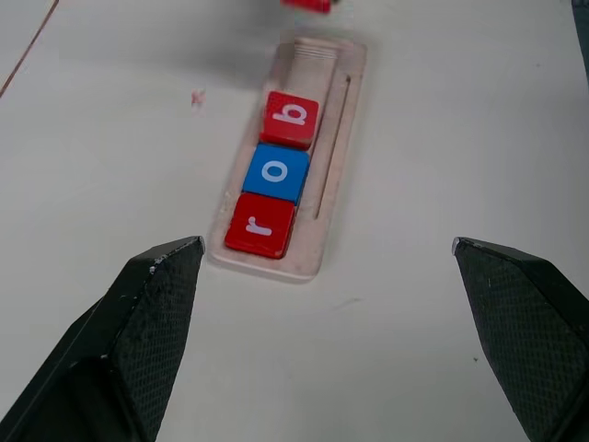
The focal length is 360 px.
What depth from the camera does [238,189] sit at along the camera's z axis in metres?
0.20

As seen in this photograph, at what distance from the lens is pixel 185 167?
0.20 metres

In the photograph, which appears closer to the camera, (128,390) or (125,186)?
(128,390)

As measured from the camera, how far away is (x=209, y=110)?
0.22 meters

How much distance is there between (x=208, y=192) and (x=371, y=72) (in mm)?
130

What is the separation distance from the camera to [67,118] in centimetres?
21.9

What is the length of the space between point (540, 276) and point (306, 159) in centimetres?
14.3

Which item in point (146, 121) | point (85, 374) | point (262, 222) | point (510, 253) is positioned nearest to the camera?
point (85, 374)

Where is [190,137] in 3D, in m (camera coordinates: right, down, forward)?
(-0.061, -0.050, 0.213)

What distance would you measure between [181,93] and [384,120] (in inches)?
4.96

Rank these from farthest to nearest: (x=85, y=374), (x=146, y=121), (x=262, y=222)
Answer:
(x=146, y=121) → (x=262, y=222) → (x=85, y=374)

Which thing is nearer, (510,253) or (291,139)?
(510,253)

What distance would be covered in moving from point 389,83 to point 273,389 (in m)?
0.19

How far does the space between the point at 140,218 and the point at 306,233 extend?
88 millimetres

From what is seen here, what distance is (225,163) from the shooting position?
0.21 meters

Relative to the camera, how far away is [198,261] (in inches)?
3.81

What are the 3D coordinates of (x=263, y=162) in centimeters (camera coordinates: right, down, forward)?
(-1.7, -3.2, 19.9)

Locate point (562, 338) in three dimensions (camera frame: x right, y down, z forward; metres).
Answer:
(0.045, 0.020, 0.061)

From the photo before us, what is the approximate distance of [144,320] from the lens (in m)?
0.07

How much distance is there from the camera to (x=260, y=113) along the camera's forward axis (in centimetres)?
21.8

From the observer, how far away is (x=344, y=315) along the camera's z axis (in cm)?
17.4

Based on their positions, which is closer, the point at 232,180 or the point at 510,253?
the point at 510,253

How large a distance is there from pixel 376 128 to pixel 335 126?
25 mm
